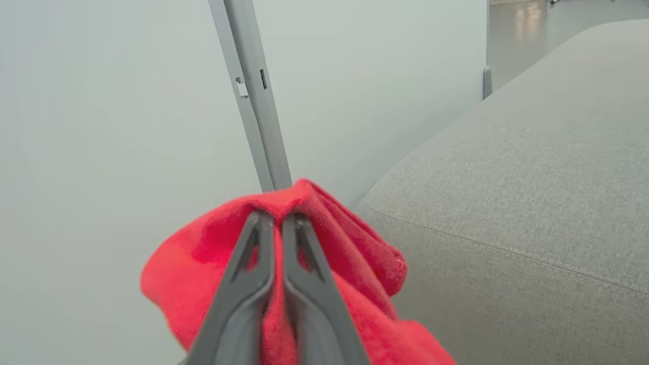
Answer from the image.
I want to know how far the spot at pixel 410,144 is from the camera. Roughly is fine.
=> That's 108 centimetres.
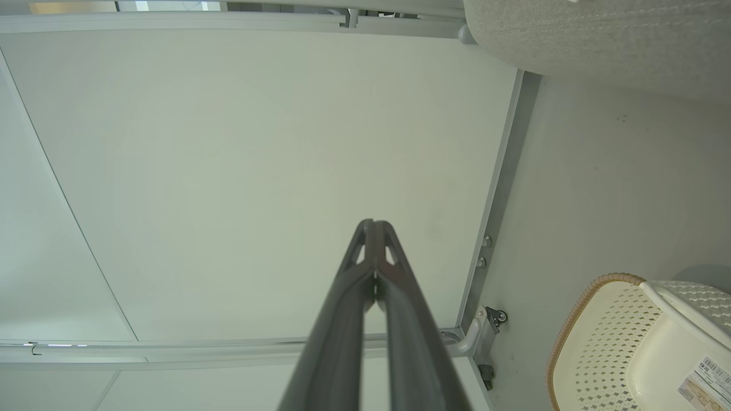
I want to know how far the spot at pixel 221,21 is from the camera. Roughly is fine.
=> That's 39 centimetres.
